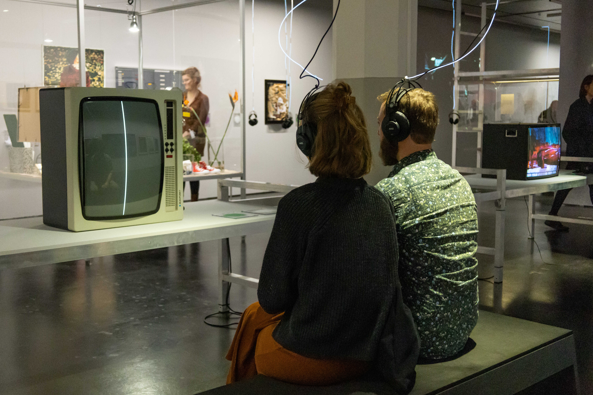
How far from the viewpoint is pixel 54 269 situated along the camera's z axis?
4836 mm

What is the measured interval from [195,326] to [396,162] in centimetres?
187

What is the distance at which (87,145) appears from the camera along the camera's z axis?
229cm

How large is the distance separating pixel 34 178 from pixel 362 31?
3423mm

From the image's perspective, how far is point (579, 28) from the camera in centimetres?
781

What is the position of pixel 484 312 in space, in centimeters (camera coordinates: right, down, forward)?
(79, 48, 248)

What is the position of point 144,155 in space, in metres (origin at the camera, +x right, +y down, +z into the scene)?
(-0.63, -0.17, 2.46)

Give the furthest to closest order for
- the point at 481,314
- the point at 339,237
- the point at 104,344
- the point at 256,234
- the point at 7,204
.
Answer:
the point at 256,234 > the point at 7,204 > the point at 104,344 > the point at 481,314 > the point at 339,237

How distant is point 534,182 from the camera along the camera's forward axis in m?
4.80

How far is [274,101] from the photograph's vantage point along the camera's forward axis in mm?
9281

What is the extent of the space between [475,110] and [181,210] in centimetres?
761

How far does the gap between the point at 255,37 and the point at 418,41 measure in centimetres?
330

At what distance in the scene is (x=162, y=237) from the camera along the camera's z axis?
233 centimetres

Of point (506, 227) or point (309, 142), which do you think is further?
point (506, 227)

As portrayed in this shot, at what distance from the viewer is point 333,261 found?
5.21 feet

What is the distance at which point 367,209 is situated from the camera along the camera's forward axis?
1623 mm

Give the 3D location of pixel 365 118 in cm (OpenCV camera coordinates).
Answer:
(37, -42, 318)

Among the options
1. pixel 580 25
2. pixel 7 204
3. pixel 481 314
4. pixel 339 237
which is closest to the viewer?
pixel 339 237

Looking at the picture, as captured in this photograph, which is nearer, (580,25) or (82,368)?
(82,368)

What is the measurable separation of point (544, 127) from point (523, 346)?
3.26m

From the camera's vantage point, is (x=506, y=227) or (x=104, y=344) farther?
(x=506, y=227)

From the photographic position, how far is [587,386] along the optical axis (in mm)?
2680

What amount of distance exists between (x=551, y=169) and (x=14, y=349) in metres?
4.33
